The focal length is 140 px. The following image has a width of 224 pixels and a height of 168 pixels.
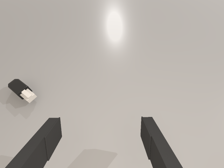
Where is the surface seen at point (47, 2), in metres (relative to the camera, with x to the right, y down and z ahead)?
(-0.156, -0.197, 0.349)

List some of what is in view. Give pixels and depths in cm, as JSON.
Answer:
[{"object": "plug", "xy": [22, 90], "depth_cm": 17.9}]

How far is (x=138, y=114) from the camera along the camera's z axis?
163 mm

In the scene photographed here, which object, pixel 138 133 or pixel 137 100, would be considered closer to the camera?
pixel 138 133

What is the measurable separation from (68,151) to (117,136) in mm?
51

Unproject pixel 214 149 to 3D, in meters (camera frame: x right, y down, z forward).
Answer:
(0.096, 0.062, 0.136)

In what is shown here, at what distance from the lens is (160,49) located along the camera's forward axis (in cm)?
22.1

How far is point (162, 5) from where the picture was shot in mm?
297

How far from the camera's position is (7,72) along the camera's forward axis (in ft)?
0.716

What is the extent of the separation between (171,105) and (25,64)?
21.9 cm

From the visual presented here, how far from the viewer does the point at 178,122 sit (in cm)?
15.4

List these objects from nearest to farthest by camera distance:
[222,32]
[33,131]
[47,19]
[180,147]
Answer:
[180,147] → [33,131] → [222,32] → [47,19]

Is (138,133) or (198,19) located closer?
(138,133)

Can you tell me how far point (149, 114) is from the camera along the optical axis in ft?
0.530

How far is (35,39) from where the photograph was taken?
26.2 cm

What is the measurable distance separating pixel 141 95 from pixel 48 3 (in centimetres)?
32.4

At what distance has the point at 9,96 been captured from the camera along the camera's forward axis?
192 mm

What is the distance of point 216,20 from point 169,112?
0.679ft
